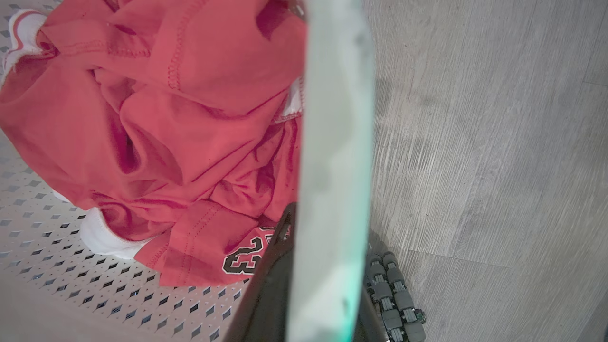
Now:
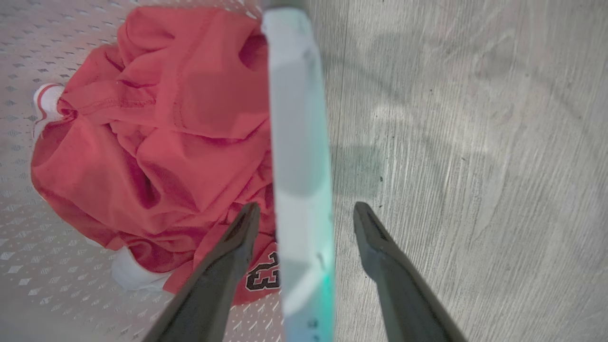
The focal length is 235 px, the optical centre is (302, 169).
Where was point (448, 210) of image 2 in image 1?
[393, 87]
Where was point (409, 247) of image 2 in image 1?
[371, 107]
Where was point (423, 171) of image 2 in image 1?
[383, 64]
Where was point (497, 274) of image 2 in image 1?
[414, 126]
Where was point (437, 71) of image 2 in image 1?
[395, 13]
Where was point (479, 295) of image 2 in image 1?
[405, 138]
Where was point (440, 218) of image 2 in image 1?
[388, 91]
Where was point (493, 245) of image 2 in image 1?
[413, 108]
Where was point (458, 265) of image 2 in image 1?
[395, 119]
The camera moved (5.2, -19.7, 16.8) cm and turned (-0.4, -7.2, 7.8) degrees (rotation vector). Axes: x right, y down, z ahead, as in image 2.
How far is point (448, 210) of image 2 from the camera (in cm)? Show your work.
In image 1: (393, 87)
Lens distortion: small
Without the rotation = (393, 87) rotated by (0.4, 7.2, -7.8) degrees = (416, 66)
Parallax in y = 66 − 210 = -144 px
Pixels from centre = 66 − 169 = -103 px
Depth = (focal length × move down − pixels from centre × move ahead) ÷ parallax = (235 × (-19.7) − (-103) × 16.8) ÷ (-144) = (-4629.5 − (-1730.4)) ÷ (-144) = -2899.1 ÷ (-144) = 20.1 cm
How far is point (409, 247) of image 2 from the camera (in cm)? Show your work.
In image 1: (371, 107)
Lens distortion: small
Without the rotation = (371, 107) rotated by (0.4, 7.2, -7.8) degrees = (395, 91)
Parallax in y = 91 − 247 = -156 px
Pixels from centre = 91 − 169 = -78 px
Depth = (focal length × move down − pixels from centre × move ahead) ÷ parallax = (235 × (-19.7) − (-78) × 16.8) ÷ (-156) = (-4629.5 − (-1310.4)) ÷ (-156) = -3319.1 ÷ (-156) = 21.3 cm
